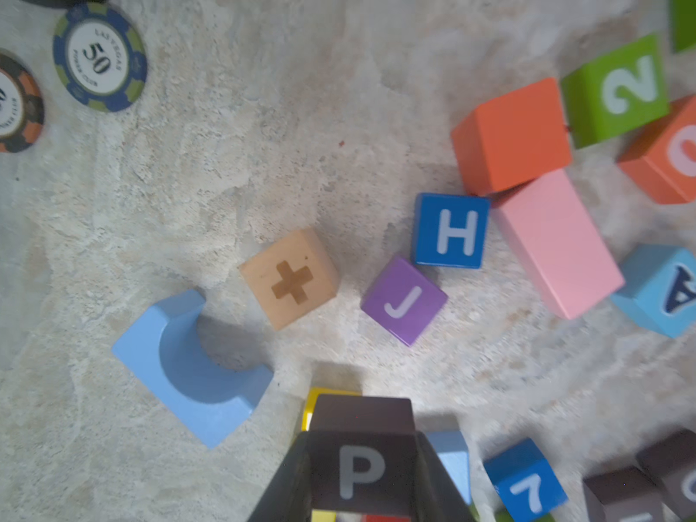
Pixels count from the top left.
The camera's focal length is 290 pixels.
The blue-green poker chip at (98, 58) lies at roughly 13.5cm from the camera.
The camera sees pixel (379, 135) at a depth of 13.3cm.
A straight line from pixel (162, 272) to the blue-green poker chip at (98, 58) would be 9.0cm long.
